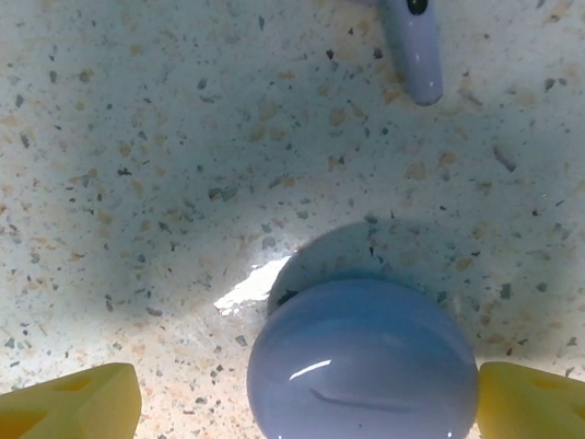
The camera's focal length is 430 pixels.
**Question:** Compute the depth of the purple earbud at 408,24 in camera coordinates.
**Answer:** 6.4 centimeters

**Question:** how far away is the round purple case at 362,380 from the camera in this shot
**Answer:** 8.4 centimeters

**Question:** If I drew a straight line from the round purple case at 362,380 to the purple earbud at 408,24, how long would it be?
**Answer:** 6.4 centimeters

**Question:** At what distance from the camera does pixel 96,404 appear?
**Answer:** 7.7 centimeters

